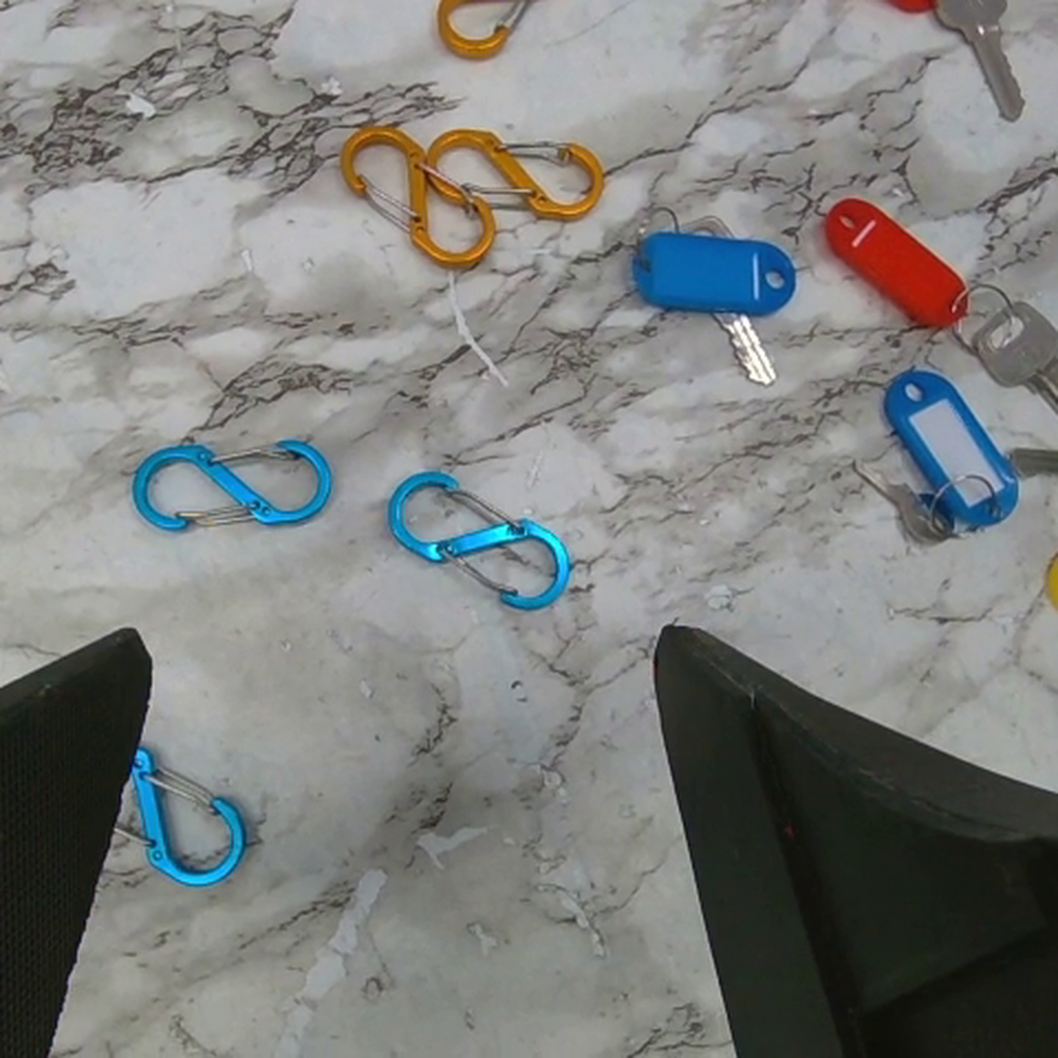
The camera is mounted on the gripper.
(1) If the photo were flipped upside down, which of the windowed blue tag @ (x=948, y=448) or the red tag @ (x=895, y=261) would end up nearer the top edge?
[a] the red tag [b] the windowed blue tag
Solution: b
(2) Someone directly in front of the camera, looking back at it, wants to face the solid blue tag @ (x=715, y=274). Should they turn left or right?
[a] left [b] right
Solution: a
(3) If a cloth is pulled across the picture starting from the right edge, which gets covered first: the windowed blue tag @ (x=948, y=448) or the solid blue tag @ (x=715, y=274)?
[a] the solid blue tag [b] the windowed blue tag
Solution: b
